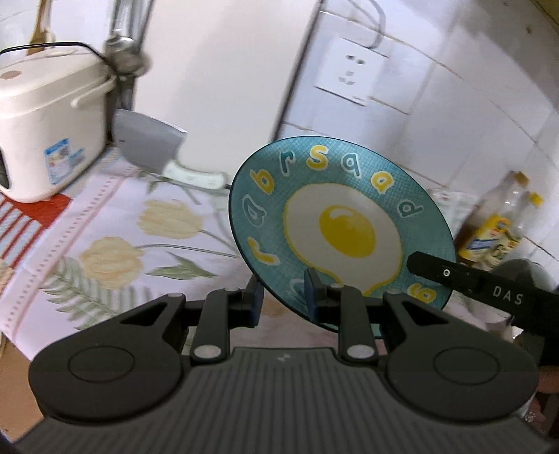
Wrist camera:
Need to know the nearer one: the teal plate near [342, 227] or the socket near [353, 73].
The teal plate
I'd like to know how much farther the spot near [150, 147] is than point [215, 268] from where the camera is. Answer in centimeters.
Roughly 7.8 centimetres
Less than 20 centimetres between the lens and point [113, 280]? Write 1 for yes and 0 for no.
0
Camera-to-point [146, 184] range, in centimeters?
Roughly 39.6 centimetres
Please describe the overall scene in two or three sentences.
A black gripper holds a patterned dish above a counter covered with a floral-print cloth. A white appliance with a dark cord stands at the upper left, and bottles with yellowish contents are visible at the right. The wall behind is covered with pale tiles and has a white electrical fitting mounted on it.
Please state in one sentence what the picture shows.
The picture shows a black gripper holding a teal dish with a yellow centre over a kitchen-like counter.
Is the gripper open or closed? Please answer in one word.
Closed
